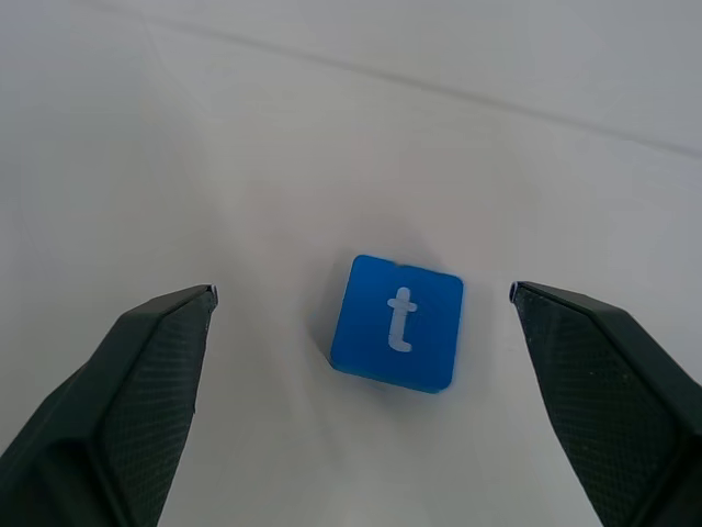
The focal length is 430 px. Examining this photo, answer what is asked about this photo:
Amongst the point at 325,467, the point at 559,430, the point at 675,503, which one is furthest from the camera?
the point at 325,467

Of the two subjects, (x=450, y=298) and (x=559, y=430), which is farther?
(x=450, y=298)

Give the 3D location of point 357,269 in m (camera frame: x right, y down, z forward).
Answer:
(0.004, 0.002, 0.138)

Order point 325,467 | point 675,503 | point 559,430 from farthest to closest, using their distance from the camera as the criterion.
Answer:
point 325,467 > point 559,430 > point 675,503

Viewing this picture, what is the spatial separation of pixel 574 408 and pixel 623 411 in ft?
0.041

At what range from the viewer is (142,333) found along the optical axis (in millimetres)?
70

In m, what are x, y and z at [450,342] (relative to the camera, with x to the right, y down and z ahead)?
(0.031, 0.023, 0.127)

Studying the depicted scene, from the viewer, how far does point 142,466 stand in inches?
2.56

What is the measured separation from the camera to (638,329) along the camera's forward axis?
7.1 cm

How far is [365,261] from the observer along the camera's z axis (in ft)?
0.457

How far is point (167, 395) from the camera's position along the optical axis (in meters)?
0.074

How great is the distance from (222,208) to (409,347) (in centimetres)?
9.2

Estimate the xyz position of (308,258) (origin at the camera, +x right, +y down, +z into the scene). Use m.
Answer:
(-0.013, -0.002, 0.160)

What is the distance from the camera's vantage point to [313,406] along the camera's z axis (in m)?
0.134

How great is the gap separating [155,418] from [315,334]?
7.9 centimetres

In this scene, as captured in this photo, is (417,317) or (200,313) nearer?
(200,313)

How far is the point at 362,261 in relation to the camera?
0.139 m

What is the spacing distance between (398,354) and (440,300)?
2.2 centimetres

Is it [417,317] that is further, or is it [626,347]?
[417,317]

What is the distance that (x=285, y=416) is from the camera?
13.1 cm

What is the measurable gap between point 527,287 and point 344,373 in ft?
0.214

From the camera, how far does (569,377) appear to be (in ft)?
0.255
